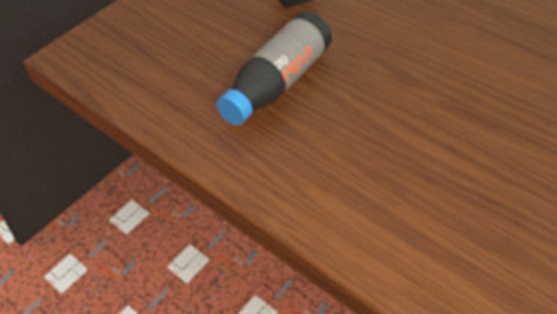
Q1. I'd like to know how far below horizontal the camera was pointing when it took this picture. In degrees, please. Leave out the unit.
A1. 51

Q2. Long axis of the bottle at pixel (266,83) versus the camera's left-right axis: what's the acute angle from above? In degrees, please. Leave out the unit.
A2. 55

